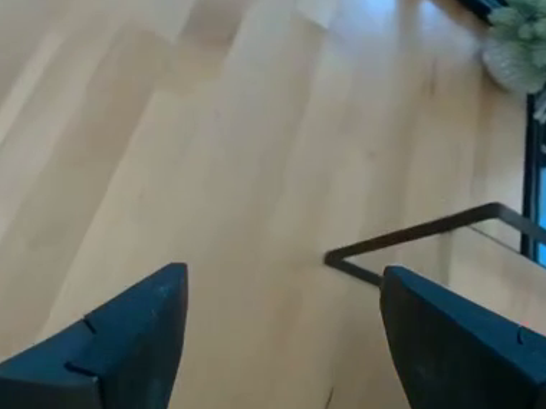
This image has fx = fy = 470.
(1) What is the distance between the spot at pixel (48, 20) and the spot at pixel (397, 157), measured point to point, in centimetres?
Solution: about 39.6 centimetres
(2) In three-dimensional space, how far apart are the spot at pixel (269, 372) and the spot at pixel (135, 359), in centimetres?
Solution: about 35.5 centimetres
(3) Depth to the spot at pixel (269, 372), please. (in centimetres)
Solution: about 40.2 centimetres
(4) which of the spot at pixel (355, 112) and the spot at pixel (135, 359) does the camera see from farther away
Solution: the spot at pixel (355, 112)
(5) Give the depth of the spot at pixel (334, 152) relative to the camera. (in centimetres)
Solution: about 51.4 centimetres
